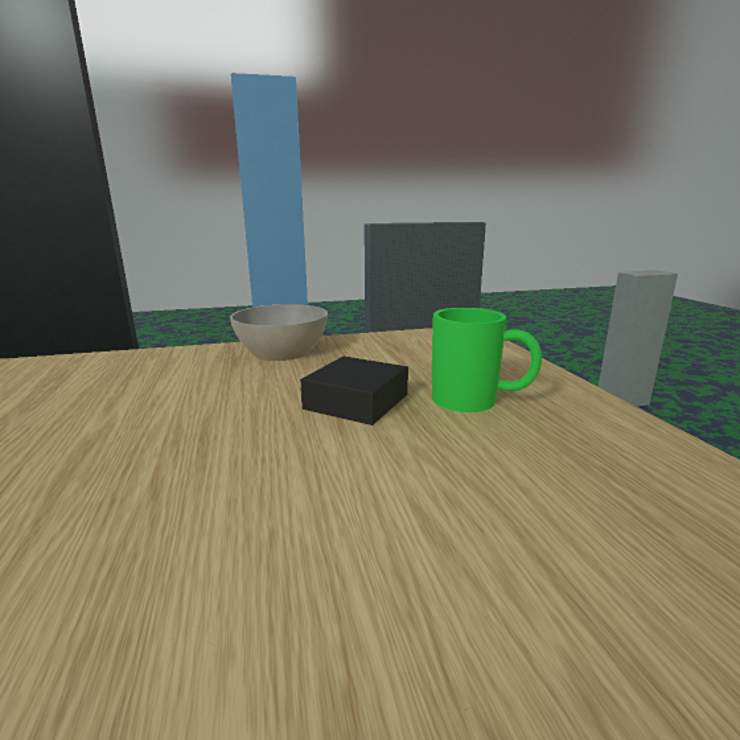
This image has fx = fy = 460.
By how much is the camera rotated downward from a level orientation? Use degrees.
approx. 20 deg
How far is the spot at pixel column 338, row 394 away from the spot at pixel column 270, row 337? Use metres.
approx. 0.180 meters
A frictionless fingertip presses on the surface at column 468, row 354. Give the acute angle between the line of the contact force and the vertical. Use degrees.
approx. 89 deg
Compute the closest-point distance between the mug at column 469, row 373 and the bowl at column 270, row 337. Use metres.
approx. 0.180 meters
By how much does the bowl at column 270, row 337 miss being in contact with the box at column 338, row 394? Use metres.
approx. 0.089 meters
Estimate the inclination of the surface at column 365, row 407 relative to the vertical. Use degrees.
approx. 0 deg
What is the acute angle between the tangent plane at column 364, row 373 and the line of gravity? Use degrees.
approx. 90 deg
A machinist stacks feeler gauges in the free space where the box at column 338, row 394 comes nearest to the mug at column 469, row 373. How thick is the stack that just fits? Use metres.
approx. 0.025 meters
